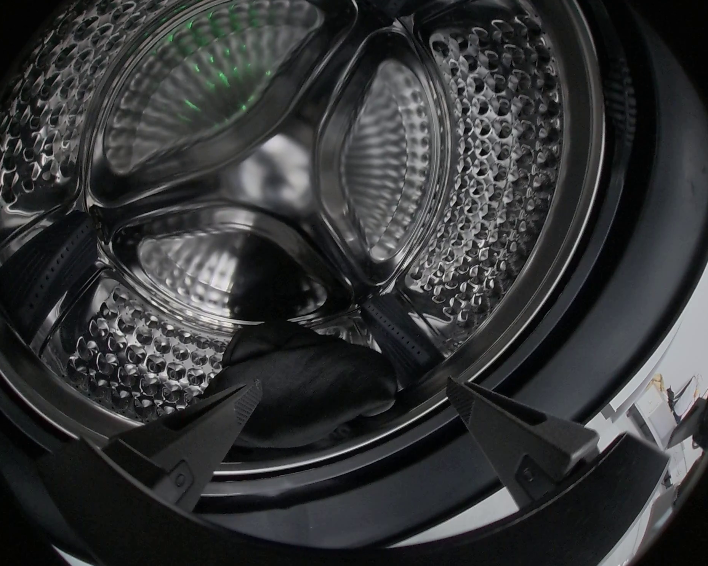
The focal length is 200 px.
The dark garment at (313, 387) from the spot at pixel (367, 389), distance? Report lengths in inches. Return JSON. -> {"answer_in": 1.6}
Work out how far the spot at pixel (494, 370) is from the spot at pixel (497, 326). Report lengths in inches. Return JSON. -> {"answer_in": 1.4}
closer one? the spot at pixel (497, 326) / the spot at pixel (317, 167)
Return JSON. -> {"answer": "spot at pixel (497, 326)"}
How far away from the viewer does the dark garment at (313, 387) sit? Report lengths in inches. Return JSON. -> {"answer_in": 5.4}
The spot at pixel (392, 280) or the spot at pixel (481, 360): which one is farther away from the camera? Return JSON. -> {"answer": "spot at pixel (392, 280)"}
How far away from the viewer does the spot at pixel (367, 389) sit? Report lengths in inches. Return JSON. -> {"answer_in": 5.6}
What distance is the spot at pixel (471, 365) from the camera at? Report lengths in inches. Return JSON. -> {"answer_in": 5.1}
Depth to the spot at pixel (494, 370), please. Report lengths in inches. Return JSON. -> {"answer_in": 4.5}
